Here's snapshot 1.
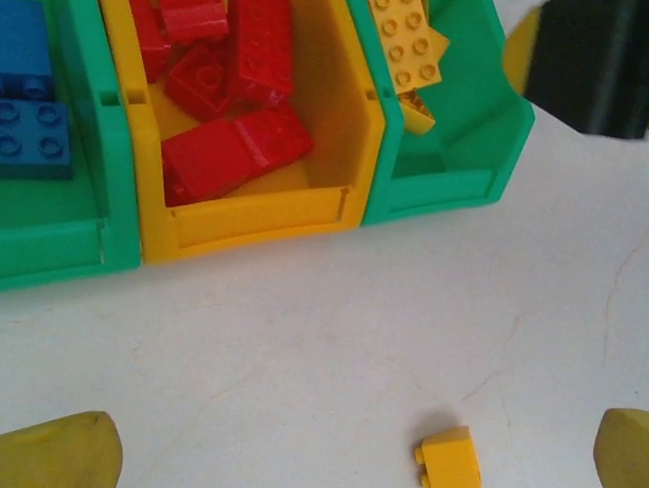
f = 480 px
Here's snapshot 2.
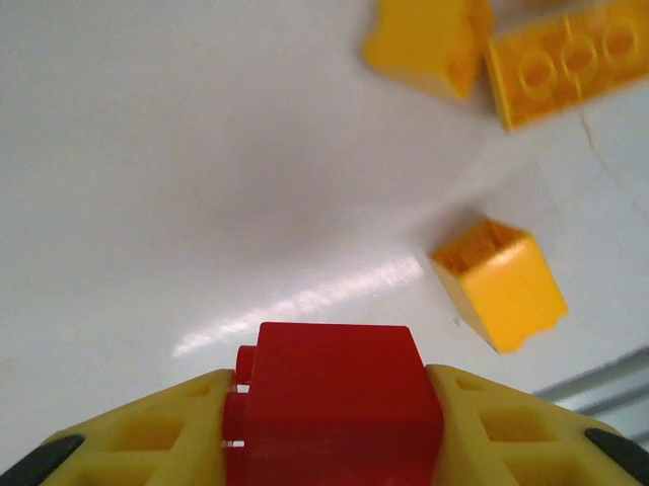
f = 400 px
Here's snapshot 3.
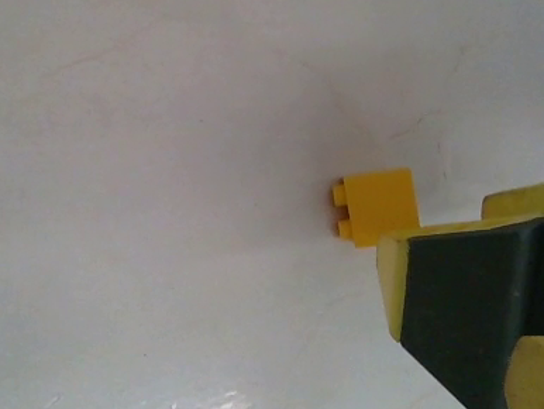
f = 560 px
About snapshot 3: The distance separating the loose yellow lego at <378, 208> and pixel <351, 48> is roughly 3.1 inches.
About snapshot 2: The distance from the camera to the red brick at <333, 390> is 3.2 inches.
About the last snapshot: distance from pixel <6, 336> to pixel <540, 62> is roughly 14.0 inches
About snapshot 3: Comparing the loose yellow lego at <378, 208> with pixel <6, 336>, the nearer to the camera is pixel <6, 336>.
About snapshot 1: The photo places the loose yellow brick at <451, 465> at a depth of 10.8 inches.
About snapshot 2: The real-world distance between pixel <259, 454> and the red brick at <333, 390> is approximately 0.7 inches.
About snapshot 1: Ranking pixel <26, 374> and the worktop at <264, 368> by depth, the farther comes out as the worktop at <264, 368>.
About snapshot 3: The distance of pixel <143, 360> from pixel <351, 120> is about 5.7 inches.
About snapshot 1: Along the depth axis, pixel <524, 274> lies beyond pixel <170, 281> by 4.6 inches.
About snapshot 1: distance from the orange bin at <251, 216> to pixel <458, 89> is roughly 7.6 inches
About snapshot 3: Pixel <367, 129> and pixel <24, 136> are 6.3 inches apart.
